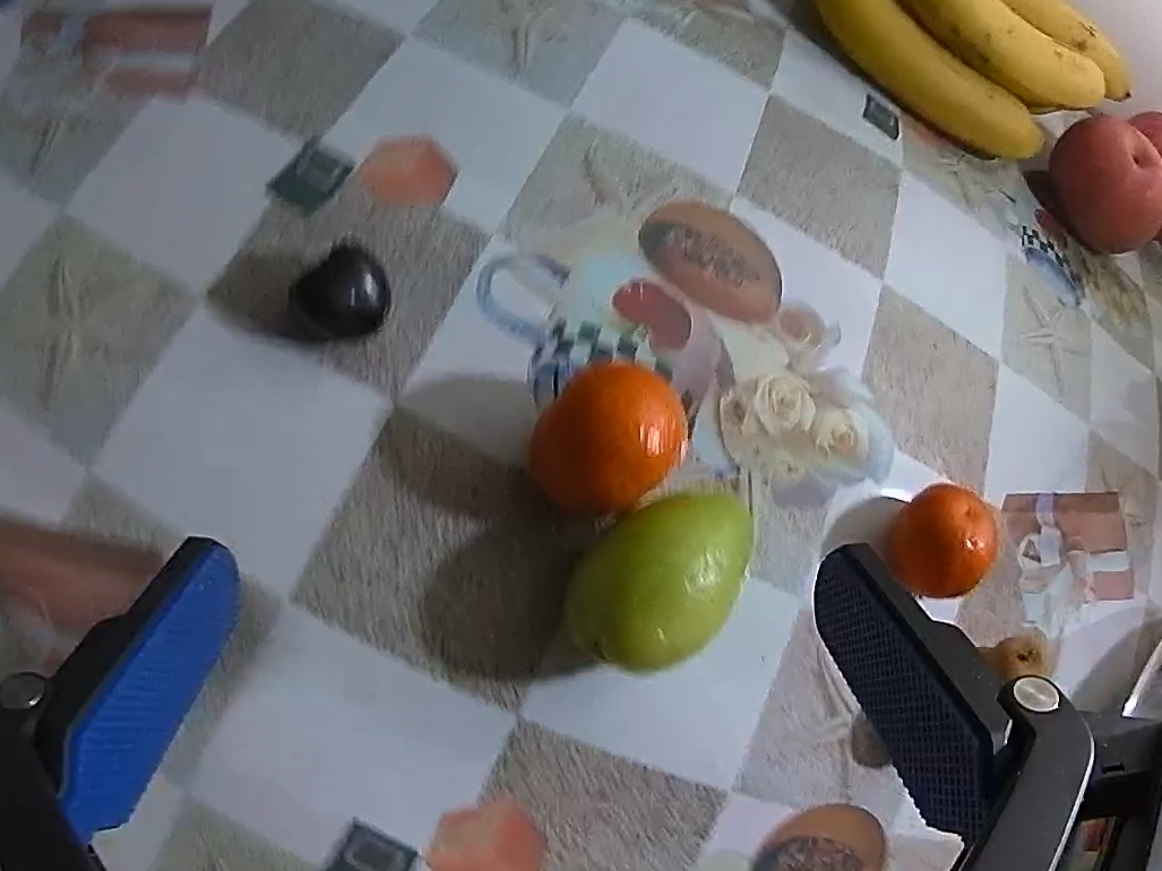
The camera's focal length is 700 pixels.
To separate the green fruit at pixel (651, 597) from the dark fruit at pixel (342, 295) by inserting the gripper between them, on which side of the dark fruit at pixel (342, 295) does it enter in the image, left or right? right
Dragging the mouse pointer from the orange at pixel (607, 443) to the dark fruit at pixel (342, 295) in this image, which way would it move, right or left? left
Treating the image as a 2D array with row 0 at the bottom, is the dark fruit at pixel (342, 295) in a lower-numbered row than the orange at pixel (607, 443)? no
